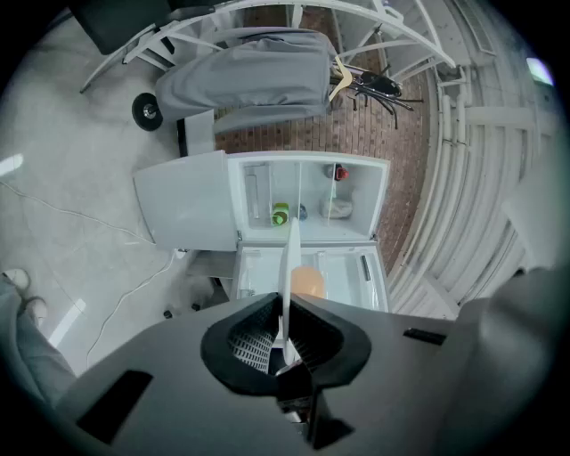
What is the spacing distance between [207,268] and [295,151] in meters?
1.137

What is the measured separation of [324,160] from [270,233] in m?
0.502

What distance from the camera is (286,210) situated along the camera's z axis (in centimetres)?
86.1

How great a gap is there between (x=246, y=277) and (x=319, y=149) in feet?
3.663

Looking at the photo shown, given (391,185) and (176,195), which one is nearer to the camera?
(176,195)

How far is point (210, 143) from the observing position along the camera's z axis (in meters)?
0.910

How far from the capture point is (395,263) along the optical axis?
1.616 m

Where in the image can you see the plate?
(291, 259)

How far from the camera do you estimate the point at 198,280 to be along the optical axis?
1188 mm

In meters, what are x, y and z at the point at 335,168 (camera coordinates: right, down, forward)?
(0.307, -0.358, 0.729)

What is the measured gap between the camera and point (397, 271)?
5.182ft

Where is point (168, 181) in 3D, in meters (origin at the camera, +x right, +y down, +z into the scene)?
(-0.567, -0.236, 0.524)

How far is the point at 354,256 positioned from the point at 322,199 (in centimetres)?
54.2

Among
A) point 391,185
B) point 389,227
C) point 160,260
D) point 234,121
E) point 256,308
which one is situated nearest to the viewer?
point 256,308

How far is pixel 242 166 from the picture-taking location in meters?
0.645

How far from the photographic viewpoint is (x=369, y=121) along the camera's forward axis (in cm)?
89.9

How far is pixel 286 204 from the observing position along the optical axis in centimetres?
100.8

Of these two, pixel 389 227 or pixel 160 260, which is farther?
pixel 389 227

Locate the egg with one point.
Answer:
(309, 282)
